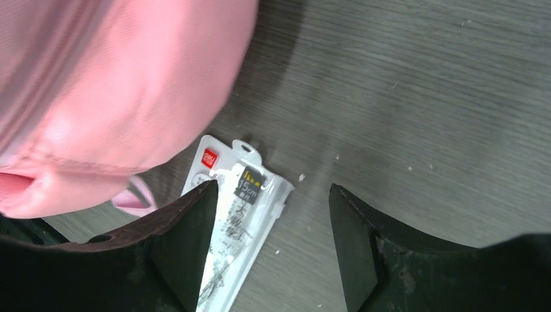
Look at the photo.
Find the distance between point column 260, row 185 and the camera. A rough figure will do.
209 mm
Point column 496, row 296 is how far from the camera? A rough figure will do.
40 mm
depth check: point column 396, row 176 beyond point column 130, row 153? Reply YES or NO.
YES
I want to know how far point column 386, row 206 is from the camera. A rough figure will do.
181 mm
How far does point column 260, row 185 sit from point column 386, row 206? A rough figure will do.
88 mm
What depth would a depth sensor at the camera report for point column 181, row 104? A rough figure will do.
144 mm
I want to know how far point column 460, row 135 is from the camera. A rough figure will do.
161 mm
